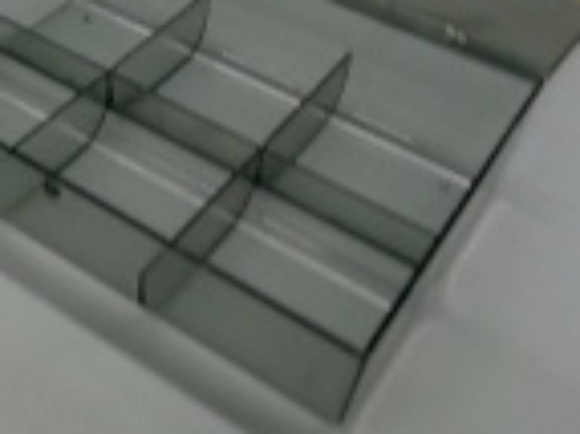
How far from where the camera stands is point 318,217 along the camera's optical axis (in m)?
0.269

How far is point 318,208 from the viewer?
0.876ft

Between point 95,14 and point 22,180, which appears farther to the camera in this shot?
point 95,14

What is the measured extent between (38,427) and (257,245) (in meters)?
0.085

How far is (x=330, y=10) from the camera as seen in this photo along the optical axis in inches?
11.81

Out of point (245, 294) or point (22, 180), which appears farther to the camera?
point (22, 180)

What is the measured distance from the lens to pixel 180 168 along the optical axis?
11.14 inches

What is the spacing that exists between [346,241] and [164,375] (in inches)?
2.67

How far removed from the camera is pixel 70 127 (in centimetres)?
27.5

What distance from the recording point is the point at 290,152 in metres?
0.290

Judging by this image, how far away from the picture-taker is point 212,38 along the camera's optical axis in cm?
32.6

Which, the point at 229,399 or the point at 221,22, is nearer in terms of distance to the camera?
the point at 229,399

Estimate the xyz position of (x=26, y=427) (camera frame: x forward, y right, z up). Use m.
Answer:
(0.221, -0.067, -0.054)

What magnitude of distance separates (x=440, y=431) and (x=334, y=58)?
131 millimetres

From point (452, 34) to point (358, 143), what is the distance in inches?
1.90

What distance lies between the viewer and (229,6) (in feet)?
1.041

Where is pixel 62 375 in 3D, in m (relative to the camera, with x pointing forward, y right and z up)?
(0.234, -0.061, -0.043)

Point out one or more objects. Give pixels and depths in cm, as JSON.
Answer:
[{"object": "box", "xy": [204, 148], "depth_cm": 27.8}]
